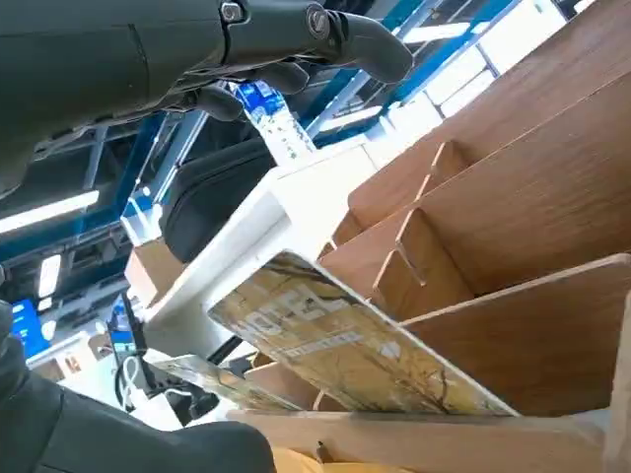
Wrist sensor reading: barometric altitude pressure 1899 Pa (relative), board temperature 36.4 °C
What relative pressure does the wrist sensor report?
The wrist sensor reports a relative pressure of 1899 Pa.
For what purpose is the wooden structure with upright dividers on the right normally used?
Sorting and holding items
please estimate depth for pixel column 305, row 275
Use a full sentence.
Seen from the camera, pixel column 305, row 275 lies at a depth of 3.0 inches.
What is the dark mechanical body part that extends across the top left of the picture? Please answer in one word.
Hand
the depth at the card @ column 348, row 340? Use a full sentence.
The camera's distance to the card @ column 348, row 340 comes out to 3.5 inches.
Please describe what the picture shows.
A tilted view shows dark robotic hands near a wooden compartmented holder containing a printed card, with a brightly lit indoor space in the background.
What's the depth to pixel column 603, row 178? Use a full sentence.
In camera coordinates, pixel column 603, row 178 has a depth of 5.7 inches.
